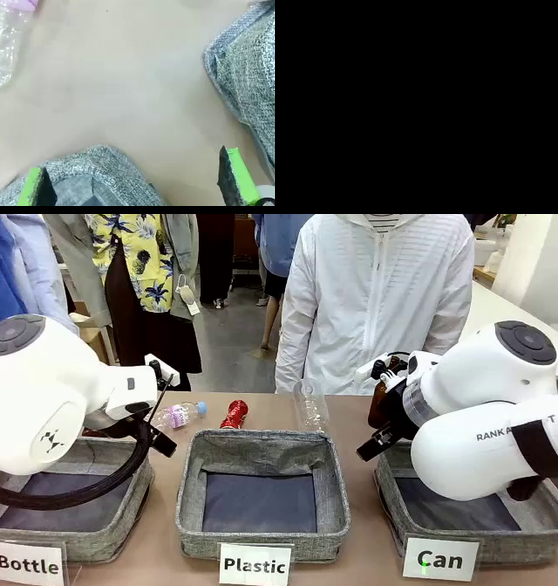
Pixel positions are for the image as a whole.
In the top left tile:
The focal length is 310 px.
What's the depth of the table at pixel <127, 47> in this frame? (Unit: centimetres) Its depth is about 25.4 cm.
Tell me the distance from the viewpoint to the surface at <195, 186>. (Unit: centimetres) The depth is 24.5 cm.
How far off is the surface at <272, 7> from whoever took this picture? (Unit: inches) It's about 9.0 in away.
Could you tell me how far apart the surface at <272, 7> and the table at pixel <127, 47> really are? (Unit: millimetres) approx 127 mm
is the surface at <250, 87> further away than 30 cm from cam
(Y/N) N
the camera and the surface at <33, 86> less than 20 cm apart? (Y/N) N
